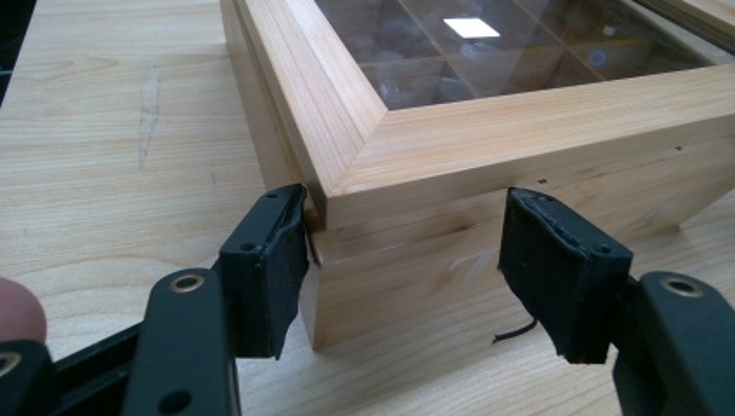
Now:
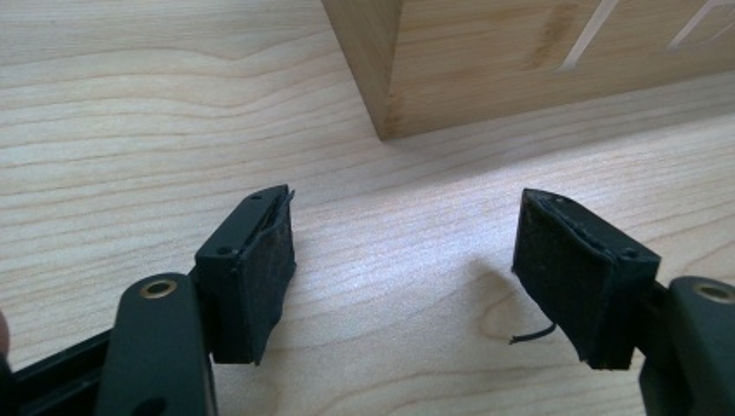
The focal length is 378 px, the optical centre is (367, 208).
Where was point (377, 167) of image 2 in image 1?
[308, 377]
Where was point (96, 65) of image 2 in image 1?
[62, 278]
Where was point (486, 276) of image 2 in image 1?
out of view
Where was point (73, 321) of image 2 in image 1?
out of view
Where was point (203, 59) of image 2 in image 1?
[161, 267]
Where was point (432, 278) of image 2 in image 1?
out of view
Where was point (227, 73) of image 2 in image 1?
hidden
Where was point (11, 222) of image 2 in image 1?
out of view
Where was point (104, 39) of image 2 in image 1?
[72, 248]
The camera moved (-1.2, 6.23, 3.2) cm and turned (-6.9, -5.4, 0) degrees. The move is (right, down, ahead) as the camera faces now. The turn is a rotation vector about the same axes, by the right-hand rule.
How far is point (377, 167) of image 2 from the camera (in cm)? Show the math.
Same point in image 1: (308, 377)
Lens distortion: small
With the camera's turn undone = (308, 377) rotated by (6.9, 5.4, 0) degrees = (346, 324)
Parallax in y = 324 - 167 = 157 px
Pixels from centre = 324 - 208 = 116 px
Depth = (focal length × move down - pixels from centre × move ahead) / parallax = (378 × 6.23 - 116 × 3.2) / 157 = (2354.94 - 371.2) / 157 = 1983.74 / 157 = 12.6 cm
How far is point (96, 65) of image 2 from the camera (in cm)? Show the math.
Same point in image 1: (62, 278)
Lens distortion: small
With the camera's turn undone = (62, 278) rotated by (6.9, 5.4, 0) degrees = (121, 229)
Parallax in y = 229 - 65 = 164 px
Pixels from centre = 229 - 208 = 21 px
Depth = (focal length × move down - pixels from centre × move ahead) / parallax = (378 × 6.23 - 21 × 3.2) / 164 = (2354.94 - 67.2) / 164 = 2287.74 / 164 = 13.9 cm
